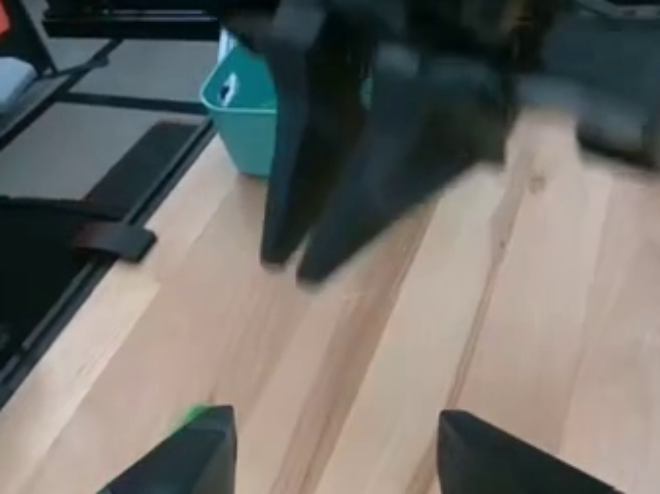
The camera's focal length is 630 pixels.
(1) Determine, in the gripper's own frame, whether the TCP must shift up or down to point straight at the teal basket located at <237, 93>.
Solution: Up
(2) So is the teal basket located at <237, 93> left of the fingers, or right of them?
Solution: Left
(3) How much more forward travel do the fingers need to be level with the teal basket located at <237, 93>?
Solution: About 381 millimeters
